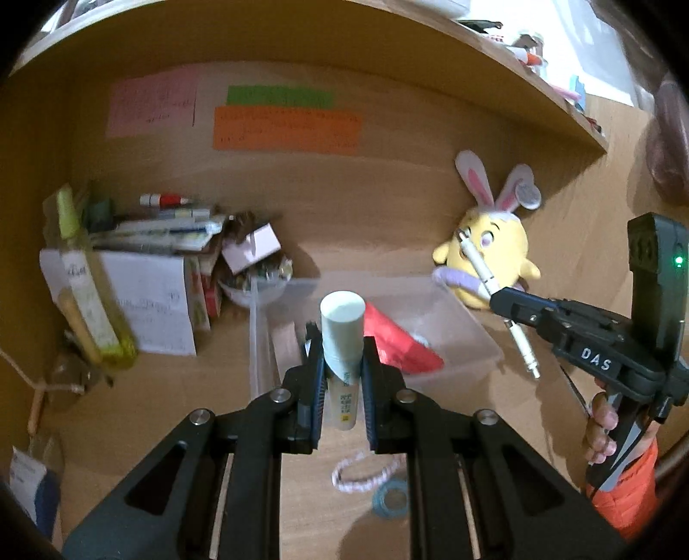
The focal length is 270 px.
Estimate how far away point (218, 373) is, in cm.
26.5
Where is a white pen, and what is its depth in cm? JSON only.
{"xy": [527, 353], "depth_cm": 16.4}
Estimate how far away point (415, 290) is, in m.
0.368
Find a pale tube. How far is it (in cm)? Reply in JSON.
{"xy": [343, 309], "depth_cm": 9.3}
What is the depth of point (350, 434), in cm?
23.1
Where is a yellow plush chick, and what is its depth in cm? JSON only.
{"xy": [498, 236], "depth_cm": 36.6}
